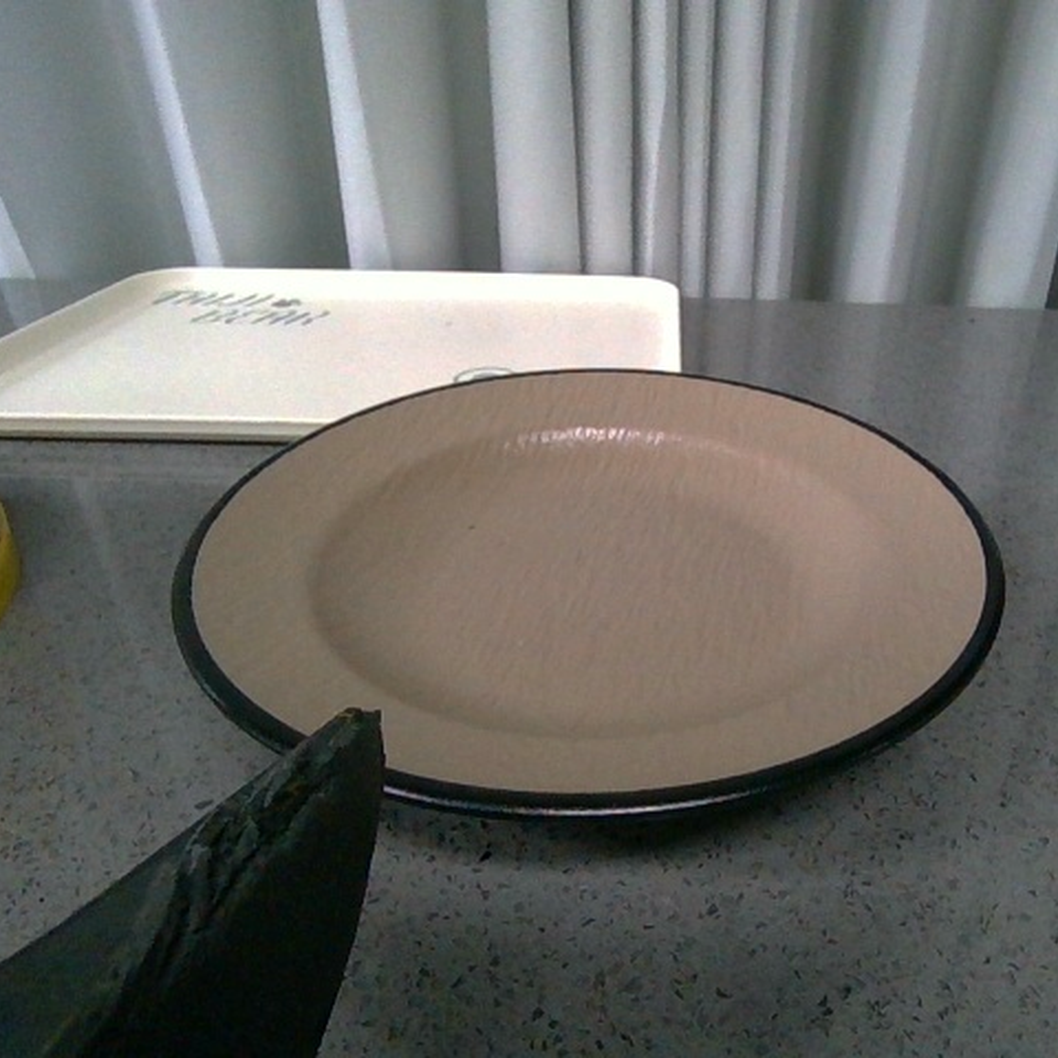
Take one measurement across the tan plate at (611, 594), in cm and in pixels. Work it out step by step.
True size ≈ 20.7 cm
Edge pixels: (175, 592), (1001, 592)
Size in pixels = 1001 − 175 = 826 px
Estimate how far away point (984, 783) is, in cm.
22.8
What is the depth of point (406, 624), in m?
0.247
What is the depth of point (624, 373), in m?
0.341
